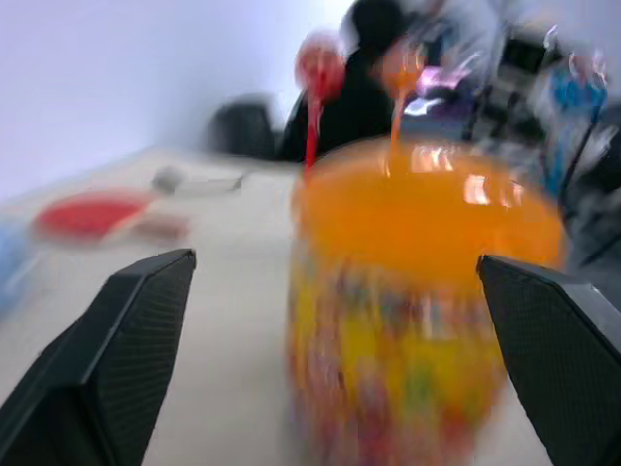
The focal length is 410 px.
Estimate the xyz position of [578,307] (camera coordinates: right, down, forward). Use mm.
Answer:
(45, 12, 68)

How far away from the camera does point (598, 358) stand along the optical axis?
0.062 meters

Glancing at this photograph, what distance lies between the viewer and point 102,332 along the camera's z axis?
62 mm

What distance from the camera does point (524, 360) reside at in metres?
0.081

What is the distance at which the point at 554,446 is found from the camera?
0.071m

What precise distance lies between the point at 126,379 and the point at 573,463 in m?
0.074

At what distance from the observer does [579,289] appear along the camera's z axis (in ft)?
0.240

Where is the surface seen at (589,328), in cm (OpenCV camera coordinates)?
(4.4, 1.5, 6.4)

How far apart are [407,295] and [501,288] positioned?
0.056 metres

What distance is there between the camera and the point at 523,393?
80mm

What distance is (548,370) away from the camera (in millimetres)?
72

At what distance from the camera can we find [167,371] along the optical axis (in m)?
0.082

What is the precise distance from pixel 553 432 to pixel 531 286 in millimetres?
26

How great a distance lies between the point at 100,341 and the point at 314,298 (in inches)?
5.08

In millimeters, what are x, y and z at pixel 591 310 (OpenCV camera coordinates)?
(47, 13, 67)

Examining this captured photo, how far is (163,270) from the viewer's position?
81 millimetres
